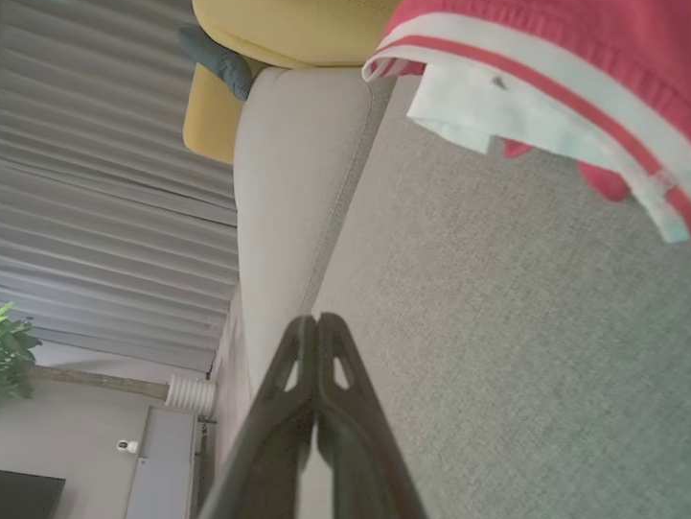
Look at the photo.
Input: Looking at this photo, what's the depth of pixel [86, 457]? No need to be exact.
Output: ~3.0 m
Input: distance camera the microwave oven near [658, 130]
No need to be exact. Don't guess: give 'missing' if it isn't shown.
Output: missing
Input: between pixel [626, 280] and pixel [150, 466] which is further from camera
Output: pixel [150, 466]
